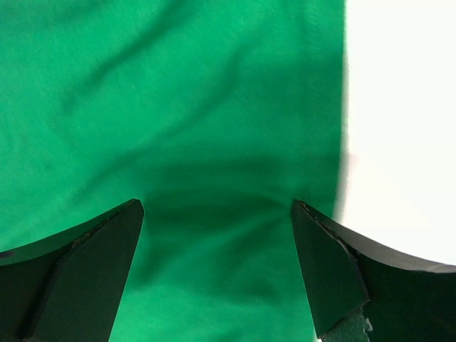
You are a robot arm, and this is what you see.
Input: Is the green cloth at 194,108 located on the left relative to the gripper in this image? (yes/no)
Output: Yes
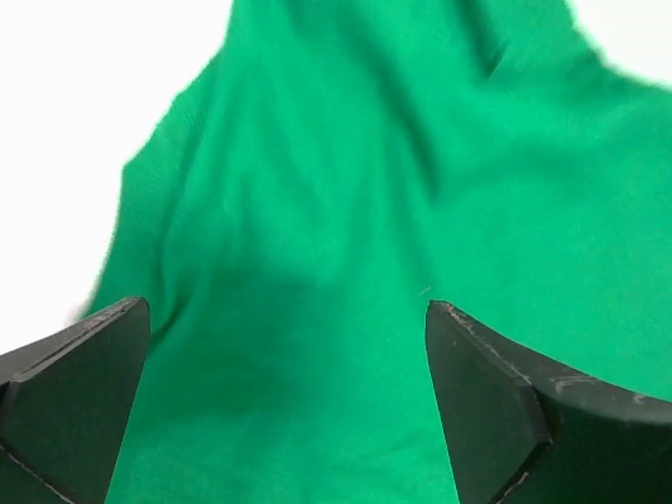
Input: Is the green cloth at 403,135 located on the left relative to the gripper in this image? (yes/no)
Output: No
